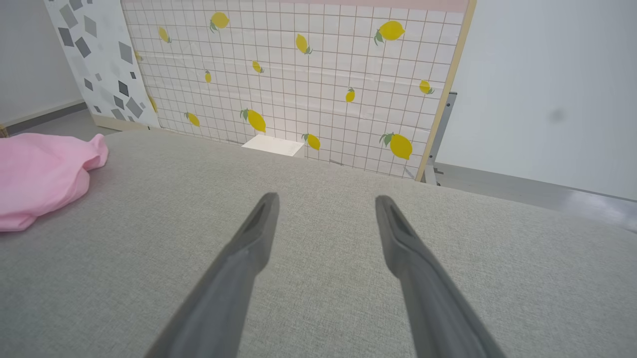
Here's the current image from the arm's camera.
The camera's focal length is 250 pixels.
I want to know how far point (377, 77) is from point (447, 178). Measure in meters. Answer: Approximately 0.549 m.
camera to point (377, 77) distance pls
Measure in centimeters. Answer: Depth: 78.2 cm.
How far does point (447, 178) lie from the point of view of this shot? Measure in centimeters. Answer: 104.5 cm.
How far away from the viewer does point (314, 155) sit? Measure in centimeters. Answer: Maybe 100.0 cm.
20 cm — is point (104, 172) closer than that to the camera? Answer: No.
